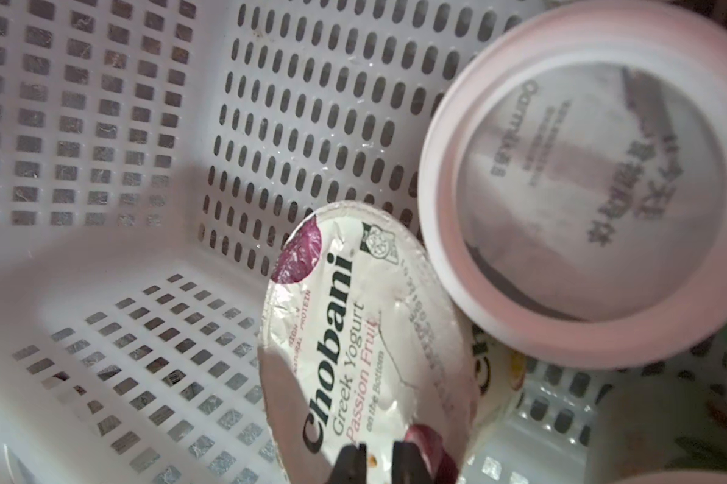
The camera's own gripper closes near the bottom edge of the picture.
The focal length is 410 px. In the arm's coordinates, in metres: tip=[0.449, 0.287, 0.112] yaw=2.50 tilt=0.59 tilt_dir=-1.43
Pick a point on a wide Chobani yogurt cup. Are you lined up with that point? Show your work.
Wide Chobani yogurt cup: pixel (374, 355)
Spot straight below the gripper: (400, 436)
Error right in the image ≈ -0.010 m
Error up in the image ≈ 0.017 m
Image right, in the arm's axes = (cos(yaw), sin(yaw)) = (cos(2.50), sin(2.50)) = (-0.801, 0.598)
Image up, in the arm's axes = (-sin(yaw), cos(yaw)) = (-0.598, -0.801)
Move = error right · image right + error up · image up = -0.010 · (-0.801, 0.598) + 0.017 · (-0.598, -0.801) = (-0.002, -0.020) m
Goal = tip + move = (0.449, 0.287) + (-0.002, -0.020) = (0.447, 0.267) m
Length of the move = √((-0.002)² + (-0.020)²) = 0.02010 m
Lined up (within 0.02 m)? 0.02010 ≥ 0.02, so no
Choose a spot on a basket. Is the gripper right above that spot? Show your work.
Basket: pixel (187, 56)
Spot straight below the gripper: (400, 436)
Error right in the image ≈ -0.141 m
Error up in the image ≈ 0.129 m
Image right, in the arm's axes = (cos(yaw), sin(yaw)) = (cos(2.50), sin(2.50)) = (-0.801, 0.598)
Image up, in the arm's axes = (-sin(yaw), cos(yaw)) = (-0.598, -0.801)
Move = error right · image right + error up · image up = -0.141 · (-0.801, 0.598) + 0.129 · (-0.598, -0.801) = (0.036, -0.188) m
Goal = tip + move = (0.449, 0.287) + (0.036, -0.188) = (0.485, 0.099) m
Length of the move = √(0.036² + (-0.188)²) = 0.191 m
Lined up (within 0.02 m)? 0.191 ≥ 0.02, so no
